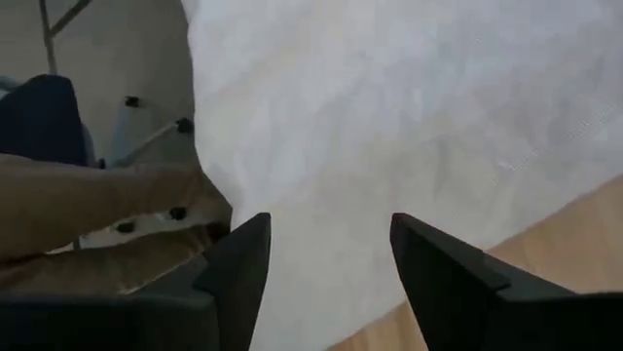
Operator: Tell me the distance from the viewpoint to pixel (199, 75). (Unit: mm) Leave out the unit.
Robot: 255
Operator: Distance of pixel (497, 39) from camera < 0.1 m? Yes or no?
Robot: No.
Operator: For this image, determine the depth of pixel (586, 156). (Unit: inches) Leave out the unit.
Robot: 6.3
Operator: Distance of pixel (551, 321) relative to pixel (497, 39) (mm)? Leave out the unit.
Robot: 172
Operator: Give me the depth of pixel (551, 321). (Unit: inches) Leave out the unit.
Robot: 1.8
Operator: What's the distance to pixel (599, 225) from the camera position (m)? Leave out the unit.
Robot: 0.157
